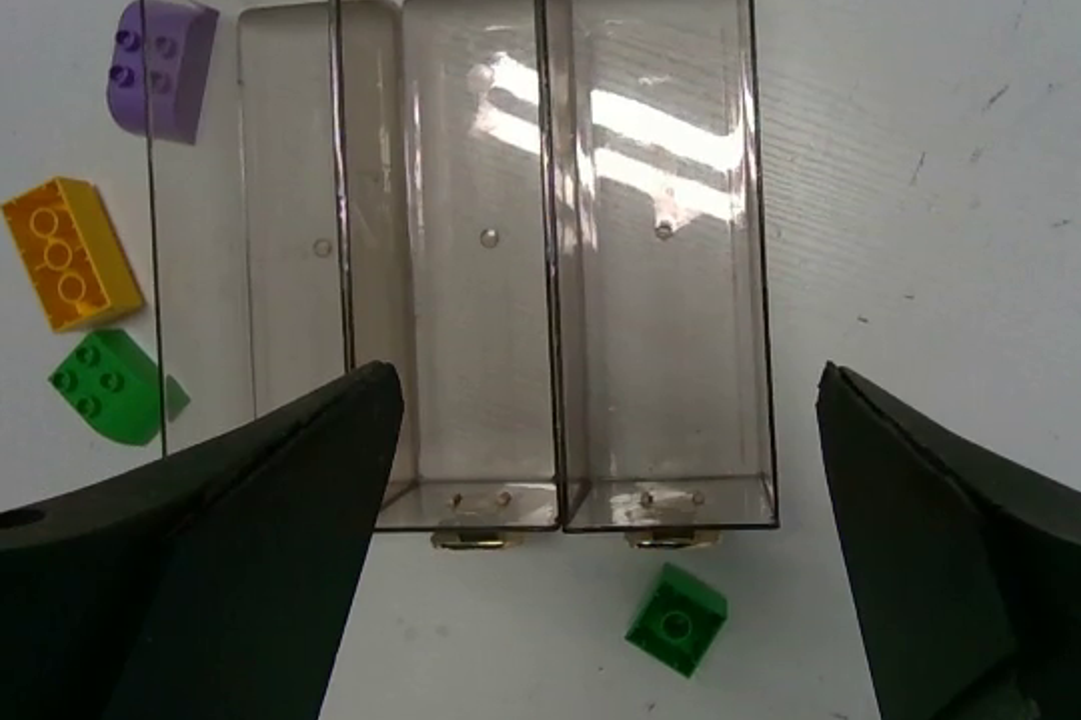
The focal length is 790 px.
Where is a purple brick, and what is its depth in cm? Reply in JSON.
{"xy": [181, 29], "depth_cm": 34.6}
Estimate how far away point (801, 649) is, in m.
0.34
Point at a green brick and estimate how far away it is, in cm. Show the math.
Location: (683, 615)
Opposite edges: (656, 659), (700, 583)
Span in the image = sqrt((700 - 656)**2 + (659 - 583)**2) = 88 px
Real span ~ 3.6 cm
Distance = focal length * real span / span in the image = 790 * 3.6 / 88 = 32.3 cm
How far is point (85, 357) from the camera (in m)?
0.35
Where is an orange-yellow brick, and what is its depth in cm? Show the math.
Location: (61, 225)
Opposite edges: (42, 185), (101, 323)
Span in the image = sqrt((101 - 42)**2 + (323 - 185)**2) = 150 px
Real span ~ 6.7 cm
Distance = focal length * real span / span in the image = 790 * 6.7 / 150 = 35.3 cm
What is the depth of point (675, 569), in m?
0.34
